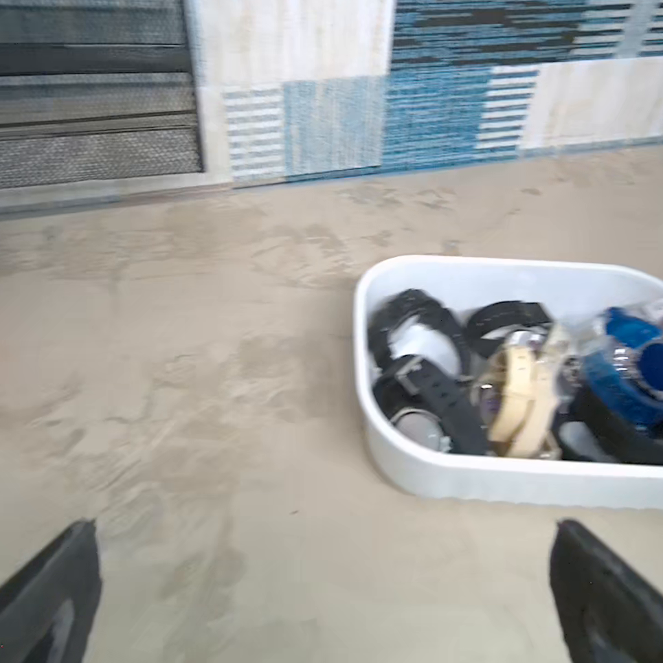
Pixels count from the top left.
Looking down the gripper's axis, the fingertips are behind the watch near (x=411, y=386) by 14.9 centimetres.
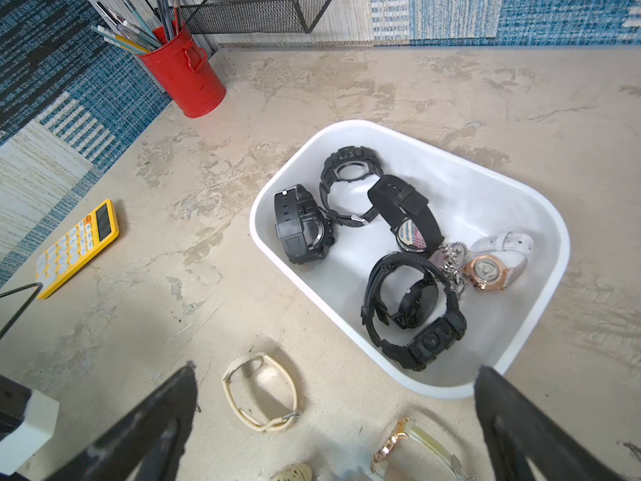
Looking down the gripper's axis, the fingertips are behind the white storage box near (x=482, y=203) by 17.5 centimetres.
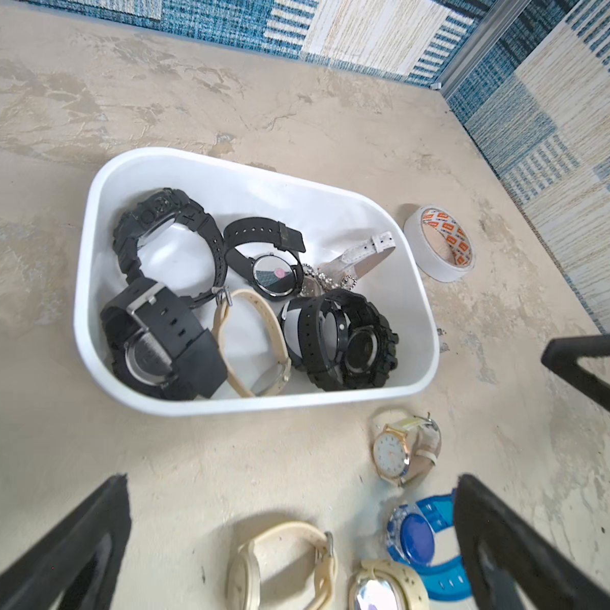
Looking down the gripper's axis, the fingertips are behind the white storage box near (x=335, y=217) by 24.3 centimetres.
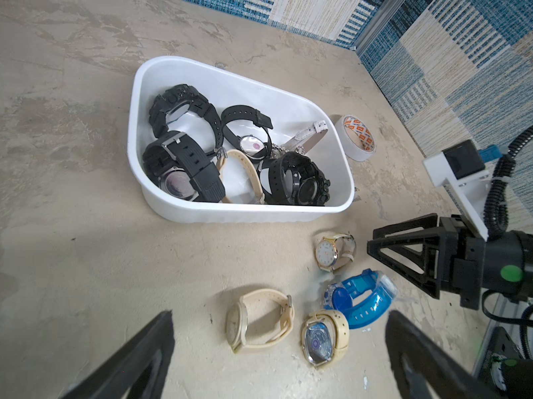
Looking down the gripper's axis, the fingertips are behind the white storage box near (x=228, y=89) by 23.3 centimetres.
